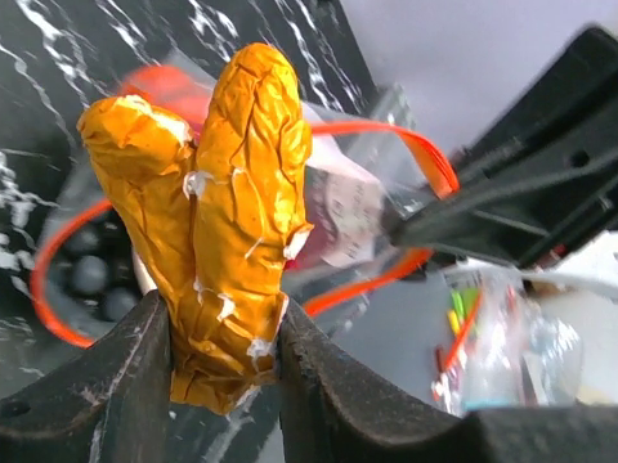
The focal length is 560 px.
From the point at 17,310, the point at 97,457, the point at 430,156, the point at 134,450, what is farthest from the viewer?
the point at 17,310

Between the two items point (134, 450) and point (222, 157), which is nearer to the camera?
point (134, 450)

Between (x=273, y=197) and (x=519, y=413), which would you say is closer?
(x=519, y=413)

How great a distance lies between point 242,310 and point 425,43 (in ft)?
2.235

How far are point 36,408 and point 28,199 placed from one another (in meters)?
0.322

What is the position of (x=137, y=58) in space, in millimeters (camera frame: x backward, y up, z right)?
(-430, 139, -137)

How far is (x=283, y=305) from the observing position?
0.127 metres

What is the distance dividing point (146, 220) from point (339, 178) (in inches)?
5.31

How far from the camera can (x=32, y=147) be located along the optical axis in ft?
1.157

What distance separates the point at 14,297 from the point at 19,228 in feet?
0.149

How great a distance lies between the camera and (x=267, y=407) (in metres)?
0.540

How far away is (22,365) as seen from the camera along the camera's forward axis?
0.339 meters

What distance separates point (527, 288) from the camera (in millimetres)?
1147

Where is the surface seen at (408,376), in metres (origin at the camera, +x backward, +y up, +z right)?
(-0.791, -0.199, 0.134)

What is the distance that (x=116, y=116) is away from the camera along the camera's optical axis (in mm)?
117

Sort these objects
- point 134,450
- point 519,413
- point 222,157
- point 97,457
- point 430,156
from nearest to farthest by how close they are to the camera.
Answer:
point 519,413, point 97,457, point 134,450, point 222,157, point 430,156

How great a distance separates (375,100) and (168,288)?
0.679 metres

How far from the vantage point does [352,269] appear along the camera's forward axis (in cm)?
26.5

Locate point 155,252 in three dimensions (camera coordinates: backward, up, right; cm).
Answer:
(-12.5, -0.5, -3.5)

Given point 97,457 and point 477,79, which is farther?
point 477,79

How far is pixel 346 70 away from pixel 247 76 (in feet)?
1.983

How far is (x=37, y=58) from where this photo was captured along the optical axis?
1.176 ft

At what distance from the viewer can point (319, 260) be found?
262 mm
